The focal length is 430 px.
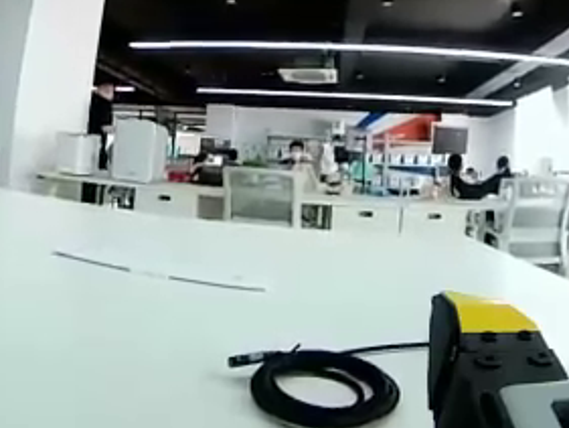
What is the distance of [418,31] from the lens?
4.757 metres

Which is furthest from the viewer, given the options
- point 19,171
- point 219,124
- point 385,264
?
point 219,124

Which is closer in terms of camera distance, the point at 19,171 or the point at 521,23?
the point at 19,171

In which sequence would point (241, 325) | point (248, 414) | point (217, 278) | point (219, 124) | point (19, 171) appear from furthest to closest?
1. point (219, 124)
2. point (19, 171)
3. point (217, 278)
4. point (241, 325)
5. point (248, 414)

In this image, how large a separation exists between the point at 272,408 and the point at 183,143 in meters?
5.321

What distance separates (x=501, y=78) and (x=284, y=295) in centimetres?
650.4

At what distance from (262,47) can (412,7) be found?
1.925 m

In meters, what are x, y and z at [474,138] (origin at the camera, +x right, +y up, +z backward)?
(3.012, 0.994, -6.185)

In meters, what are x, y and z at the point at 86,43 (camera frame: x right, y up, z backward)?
(-1.718, 1.457, -3.229)

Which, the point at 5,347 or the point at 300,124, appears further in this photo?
the point at 300,124

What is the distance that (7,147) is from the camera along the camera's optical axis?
100.39 inches

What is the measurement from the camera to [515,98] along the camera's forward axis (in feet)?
19.707

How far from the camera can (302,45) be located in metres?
4.840

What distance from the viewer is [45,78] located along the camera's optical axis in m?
2.788

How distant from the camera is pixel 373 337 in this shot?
0.379 meters

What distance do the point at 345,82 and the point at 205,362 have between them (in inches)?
225.73

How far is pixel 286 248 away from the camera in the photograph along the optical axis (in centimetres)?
83.6

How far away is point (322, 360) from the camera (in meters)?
0.296

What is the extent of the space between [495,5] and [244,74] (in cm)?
331.2

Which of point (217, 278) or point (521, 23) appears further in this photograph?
point (521, 23)

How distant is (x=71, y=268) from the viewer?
491 mm

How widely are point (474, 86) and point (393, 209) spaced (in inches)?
184.71

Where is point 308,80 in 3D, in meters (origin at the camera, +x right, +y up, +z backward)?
(0.337, 1.670, -5.256)
